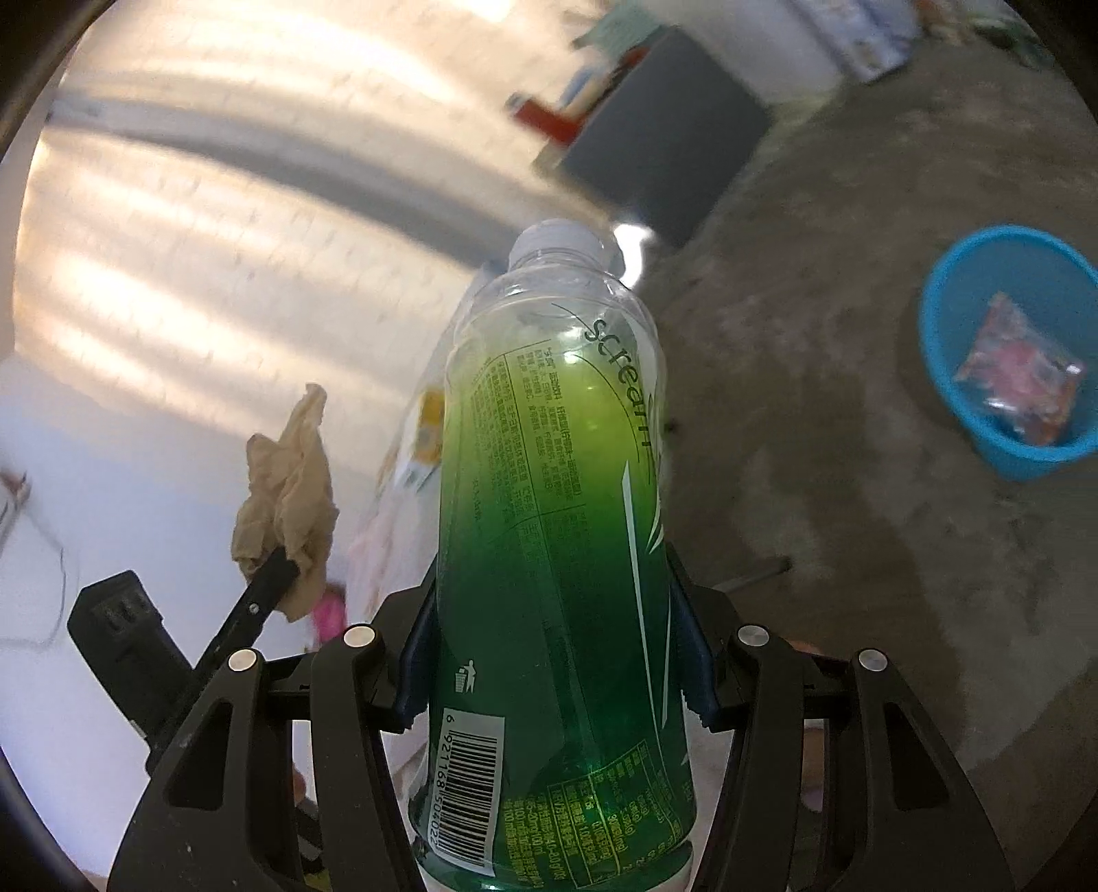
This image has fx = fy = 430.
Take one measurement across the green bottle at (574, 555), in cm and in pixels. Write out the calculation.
True span ≈ 5.4 cm
Opposite edges: (436, 555), (667, 555)
Span in the image = 667 − 436 = 231 px
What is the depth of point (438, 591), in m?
0.093
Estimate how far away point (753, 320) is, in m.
0.745
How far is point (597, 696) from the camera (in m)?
0.072
